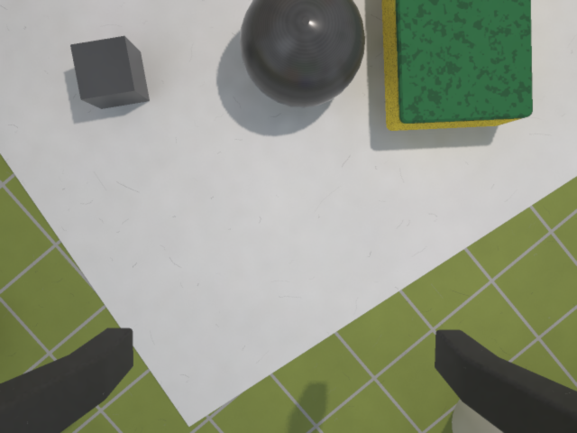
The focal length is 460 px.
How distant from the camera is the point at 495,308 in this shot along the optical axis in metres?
0.287

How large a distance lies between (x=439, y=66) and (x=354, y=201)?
8.8 cm

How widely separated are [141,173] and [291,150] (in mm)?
90

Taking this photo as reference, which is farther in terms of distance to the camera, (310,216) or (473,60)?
(310,216)

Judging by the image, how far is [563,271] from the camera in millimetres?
287

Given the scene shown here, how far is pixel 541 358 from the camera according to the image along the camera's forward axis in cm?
29.0

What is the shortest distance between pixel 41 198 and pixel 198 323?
120 millimetres

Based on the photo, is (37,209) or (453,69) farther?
(37,209)

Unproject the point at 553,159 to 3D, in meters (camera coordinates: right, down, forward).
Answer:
(0.161, -0.035, 0.281)

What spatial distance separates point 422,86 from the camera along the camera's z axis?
0.241 meters

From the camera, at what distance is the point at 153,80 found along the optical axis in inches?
10.77

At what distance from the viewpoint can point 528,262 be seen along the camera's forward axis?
0.286 m

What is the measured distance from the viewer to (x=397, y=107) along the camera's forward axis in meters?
0.249

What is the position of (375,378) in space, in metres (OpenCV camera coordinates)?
(0.054, 0.101, 0.288)

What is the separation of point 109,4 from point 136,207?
0.119m

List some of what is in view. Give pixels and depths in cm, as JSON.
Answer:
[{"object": "cube", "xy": [110, 72], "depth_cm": 24.5}, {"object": "ball", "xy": [302, 49], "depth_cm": 21.3}, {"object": "sponge", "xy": [456, 63], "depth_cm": 24.0}]

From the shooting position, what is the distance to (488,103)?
0.794 feet
